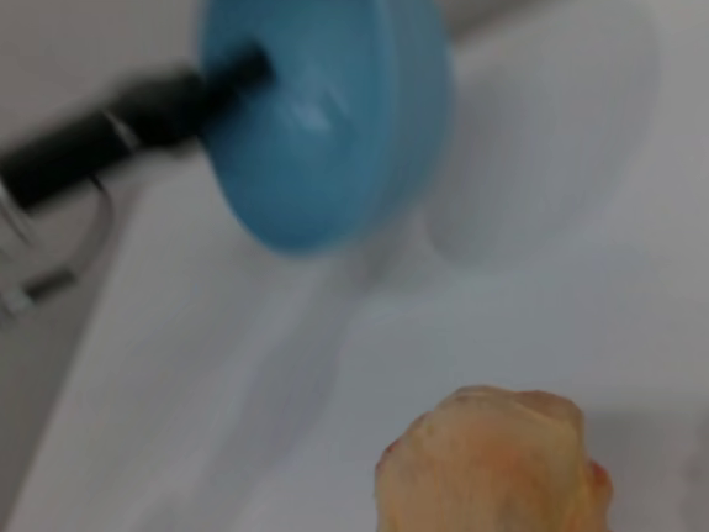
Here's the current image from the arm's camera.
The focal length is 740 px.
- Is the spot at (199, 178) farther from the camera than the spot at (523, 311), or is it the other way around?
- the spot at (199, 178)
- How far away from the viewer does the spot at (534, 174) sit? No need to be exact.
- approximately 38 cm
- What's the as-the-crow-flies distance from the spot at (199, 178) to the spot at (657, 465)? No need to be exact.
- approximately 56 cm
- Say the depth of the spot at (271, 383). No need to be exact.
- approximately 48 cm
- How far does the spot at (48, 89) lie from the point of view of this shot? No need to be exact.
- approximately 73 cm
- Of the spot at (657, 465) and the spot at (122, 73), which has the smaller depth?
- the spot at (657, 465)
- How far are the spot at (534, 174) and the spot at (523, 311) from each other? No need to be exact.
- approximately 7 cm
